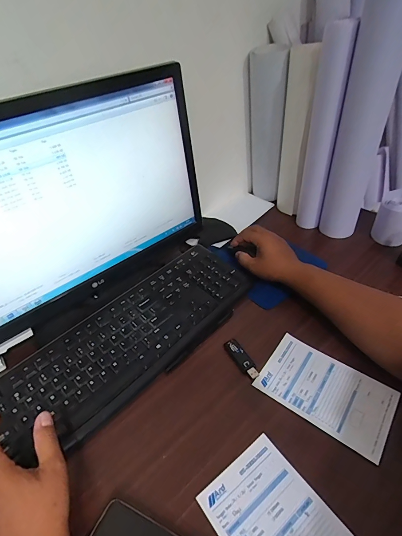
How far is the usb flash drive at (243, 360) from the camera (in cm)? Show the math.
Opposite edges: (227, 341), (256, 378)
Real span ≈ 6.9 cm
Apparent span = √((256 - 227)² + (378 - 341)²) = 47 px
Focal length ≈ 310 px
Distance = focal length · real span / apparent span = 310 · 6.9 / 47 = 45.5 cm
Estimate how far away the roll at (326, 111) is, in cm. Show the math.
Opposite edges: (342, 19), (301, 227)
Real span ≈ 41.0 cm
Apparent span = √((342 - 301)² + (227 - 19)²) = 212 px
Distance = focal length · real span / apparent span = 310 · 41.0 / 212 = 60.0 cm
